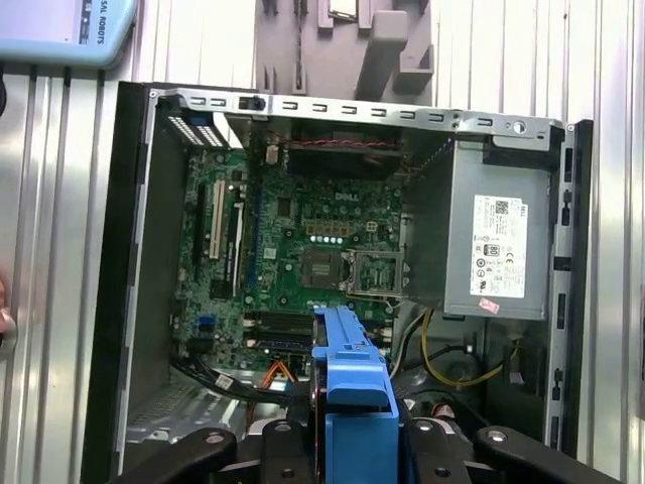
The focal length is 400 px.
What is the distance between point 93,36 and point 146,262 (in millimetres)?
290

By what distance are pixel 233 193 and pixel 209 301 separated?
12.4 cm

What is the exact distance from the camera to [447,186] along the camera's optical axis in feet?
1.052

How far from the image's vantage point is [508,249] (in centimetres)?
30.9

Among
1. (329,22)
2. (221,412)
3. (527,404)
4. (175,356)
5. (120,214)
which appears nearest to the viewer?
(120,214)

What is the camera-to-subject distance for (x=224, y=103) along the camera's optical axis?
29.5 centimetres

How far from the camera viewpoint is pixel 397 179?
0.451 meters

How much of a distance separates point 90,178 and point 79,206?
0.034m

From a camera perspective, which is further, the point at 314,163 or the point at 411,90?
the point at 411,90

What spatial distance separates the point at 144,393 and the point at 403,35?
1.244 ft

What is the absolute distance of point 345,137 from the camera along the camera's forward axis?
31.0cm

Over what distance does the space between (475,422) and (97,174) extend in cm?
49.3

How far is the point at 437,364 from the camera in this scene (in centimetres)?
45.3

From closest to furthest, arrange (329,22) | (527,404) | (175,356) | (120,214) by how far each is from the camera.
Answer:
(120,214) < (527,404) < (175,356) < (329,22)

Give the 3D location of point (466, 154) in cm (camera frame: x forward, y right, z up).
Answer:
(31.3, 11.5, 7.2)

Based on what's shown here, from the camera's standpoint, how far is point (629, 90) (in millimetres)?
485

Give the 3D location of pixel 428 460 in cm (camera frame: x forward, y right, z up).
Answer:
(9.5, 2.6, -5.1)

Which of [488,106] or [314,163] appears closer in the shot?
[314,163]

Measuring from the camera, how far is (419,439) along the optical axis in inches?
4.19

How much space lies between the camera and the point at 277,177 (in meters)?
0.450

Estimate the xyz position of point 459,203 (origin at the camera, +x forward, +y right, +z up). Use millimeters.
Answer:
(311, 108, 34)

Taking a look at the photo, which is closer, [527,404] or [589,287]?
[527,404]

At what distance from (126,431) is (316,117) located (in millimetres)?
273
